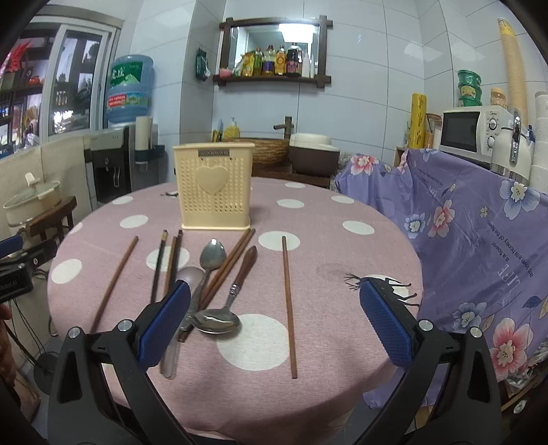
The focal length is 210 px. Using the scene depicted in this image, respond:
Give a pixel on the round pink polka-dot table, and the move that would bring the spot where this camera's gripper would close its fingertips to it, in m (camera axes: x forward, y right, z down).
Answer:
(336,246), offset (0.225, 0.106, 0.009)

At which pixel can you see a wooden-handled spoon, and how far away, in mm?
[225, 308], 213 mm

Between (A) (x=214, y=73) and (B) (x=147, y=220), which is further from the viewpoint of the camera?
(A) (x=214, y=73)

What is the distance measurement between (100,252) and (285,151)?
935 millimetres

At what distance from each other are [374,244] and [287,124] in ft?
3.439

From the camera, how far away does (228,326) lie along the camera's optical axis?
17.2 centimetres

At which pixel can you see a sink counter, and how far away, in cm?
[274, 150], 98.4 cm

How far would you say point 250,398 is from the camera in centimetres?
12.0

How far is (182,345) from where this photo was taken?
160 millimetres

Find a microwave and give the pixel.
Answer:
[472,131]

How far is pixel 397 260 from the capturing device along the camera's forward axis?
1.034 ft

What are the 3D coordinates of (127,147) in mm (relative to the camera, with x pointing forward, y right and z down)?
(793, -714, -355)

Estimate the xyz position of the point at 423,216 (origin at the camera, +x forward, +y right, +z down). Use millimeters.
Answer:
(799, 689, -21)

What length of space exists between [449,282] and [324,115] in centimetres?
116.6

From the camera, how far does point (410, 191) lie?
88.2cm

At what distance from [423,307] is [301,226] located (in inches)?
23.10

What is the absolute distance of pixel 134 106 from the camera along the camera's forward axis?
2.598 ft

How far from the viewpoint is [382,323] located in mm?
78

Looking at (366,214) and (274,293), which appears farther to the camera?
(366,214)

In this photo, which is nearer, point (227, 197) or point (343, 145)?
point (227, 197)

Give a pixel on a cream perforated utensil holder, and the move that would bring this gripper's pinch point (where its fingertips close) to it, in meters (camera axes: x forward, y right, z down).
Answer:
(214, 186), offset (0.221, -0.104, -0.095)

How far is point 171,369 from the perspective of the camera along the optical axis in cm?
13.2
